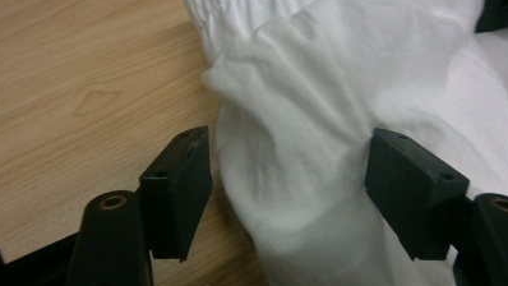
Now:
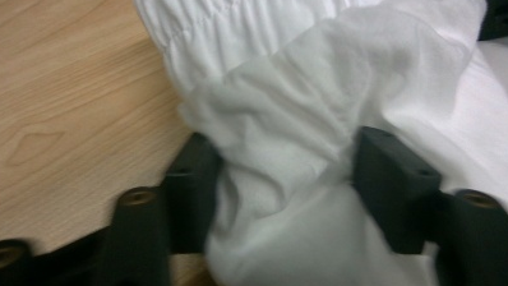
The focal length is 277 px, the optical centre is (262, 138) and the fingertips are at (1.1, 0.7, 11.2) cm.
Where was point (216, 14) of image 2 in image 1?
out of view
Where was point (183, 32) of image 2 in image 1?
[220, 5]
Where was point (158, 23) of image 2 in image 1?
[200, 1]
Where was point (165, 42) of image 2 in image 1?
[204, 17]
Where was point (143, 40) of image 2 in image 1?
[189, 21]
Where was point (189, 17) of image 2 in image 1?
out of view
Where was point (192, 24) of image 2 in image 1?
out of view
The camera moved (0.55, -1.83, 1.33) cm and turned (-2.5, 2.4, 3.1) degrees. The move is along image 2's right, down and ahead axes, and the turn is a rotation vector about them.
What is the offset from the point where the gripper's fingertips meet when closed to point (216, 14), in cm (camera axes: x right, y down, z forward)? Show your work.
In image 1: out of view, so can't triangulate
Estimated depth: about 11.0 cm
Right of the camera = (x - centre x) * depth / focal length = (216 - 262) * 11.0 / 277 = -1.8 cm
Down from the camera = (y - centre y) * depth / focal length = (14 - 138) * 11.0 / 277 = -4.9 cm
From the fingertips = (right, down, depth) - fingertips = (-1.8, -4.9, 11.0) - (1.1, 0.7, 11.2) = (-2.9, -5.6, -0.2) cm
If I closed now, would that point be between the fingertips? no
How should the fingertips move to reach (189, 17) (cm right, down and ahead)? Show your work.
In image 1: out of view, so can't triangulate
Estimated depth: about 10.7 cm
Right of the camera = (x - centre x) * depth / focal length = (189 - 262) * 10.7 / 277 = -2.8 cm
Down from the camera = (y - centre y) * depth / focal length = (17 - 138) * 10.7 / 277 = -4.7 cm
From the fingertips = (right, down, depth) - fingertips = (-2.8, -4.7, 10.7) - (1.1, 0.7, 11.2) = (-3.9, -5.4, -0.5) cm
If I closed now, would that point be between the fingertips? no
